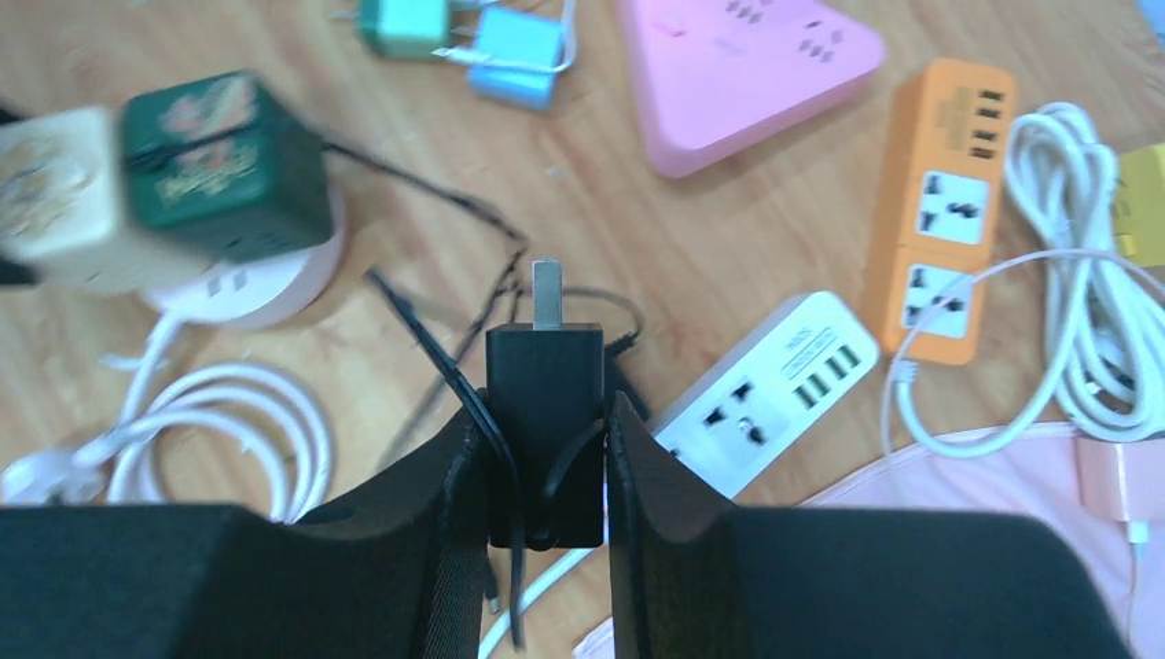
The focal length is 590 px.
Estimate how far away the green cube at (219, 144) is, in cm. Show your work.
Real size ~ 7.3 cm
Opposite edges: (206, 79), (243, 262)
Size in pixels = sqrt((243 - 206)**2 + (262 - 79)**2) = 187 px
Depth = focal length * real size / size in pixels = 590 * 7.3 / 187 = 23.0 cm
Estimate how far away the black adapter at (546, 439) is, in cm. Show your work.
Real size ~ 6.3 cm
Opposite edges: (546, 260), (546, 549)
Size in pixels = 549 - 260 = 289 px
Depth = focal length * real size / size in pixels = 590 * 6.3 / 289 = 12.9 cm
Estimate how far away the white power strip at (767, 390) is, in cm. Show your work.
Real size ~ 5.4 cm
Opposite edges: (730, 350), (804, 430)
Size in pixels = sqrt((804 - 730)**2 + (430 - 350)**2) = 109 px
Depth = focal length * real size / size in pixels = 590 * 5.4 / 109 = 29.2 cm
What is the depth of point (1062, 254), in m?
0.292
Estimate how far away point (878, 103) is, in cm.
33.5
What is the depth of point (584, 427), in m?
0.128
